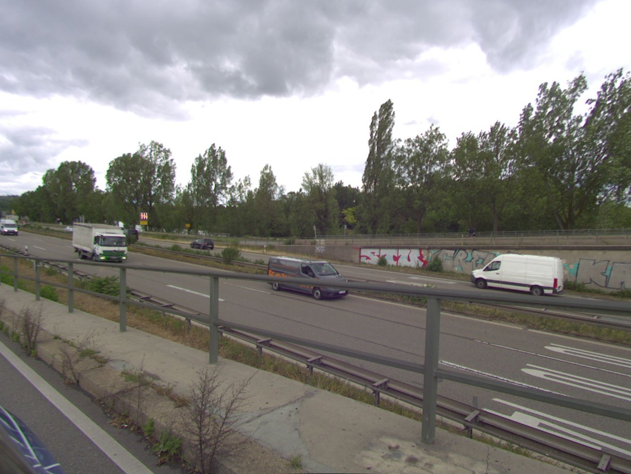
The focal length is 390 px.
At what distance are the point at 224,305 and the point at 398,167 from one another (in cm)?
3223

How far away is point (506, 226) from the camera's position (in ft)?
161

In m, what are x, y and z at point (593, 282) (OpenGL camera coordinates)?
(19.92, -3.15, -27.40)

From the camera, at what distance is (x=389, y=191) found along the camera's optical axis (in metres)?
47.6

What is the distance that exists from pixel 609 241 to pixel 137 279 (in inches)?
1448

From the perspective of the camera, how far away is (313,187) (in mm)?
63496

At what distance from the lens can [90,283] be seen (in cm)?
2123

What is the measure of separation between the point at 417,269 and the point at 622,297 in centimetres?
1564

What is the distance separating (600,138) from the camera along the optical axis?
4424cm

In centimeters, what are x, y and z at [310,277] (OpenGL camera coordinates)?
(-26, -224, -2237)

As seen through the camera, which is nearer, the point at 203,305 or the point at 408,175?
the point at 203,305

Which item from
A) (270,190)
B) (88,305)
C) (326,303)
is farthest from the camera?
(270,190)

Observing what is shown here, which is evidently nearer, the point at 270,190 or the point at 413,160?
the point at 413,160

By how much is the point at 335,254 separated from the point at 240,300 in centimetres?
2450

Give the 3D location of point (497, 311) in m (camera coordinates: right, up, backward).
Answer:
(8.47, -3.35, -17.96)

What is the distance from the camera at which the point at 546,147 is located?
42.0 m

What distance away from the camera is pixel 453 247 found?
3454cm

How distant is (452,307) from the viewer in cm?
1951

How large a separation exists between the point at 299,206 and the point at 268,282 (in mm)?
45790

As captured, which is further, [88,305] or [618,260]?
[618,260]

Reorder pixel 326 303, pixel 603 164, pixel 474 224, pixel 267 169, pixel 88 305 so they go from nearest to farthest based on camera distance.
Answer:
1. pixel 88 305
2. pixel 326 303
3. pixel 603 164
4. pixel 474 224
5. pixel 267 169

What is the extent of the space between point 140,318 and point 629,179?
1706 inches

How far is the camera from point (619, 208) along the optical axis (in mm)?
39495
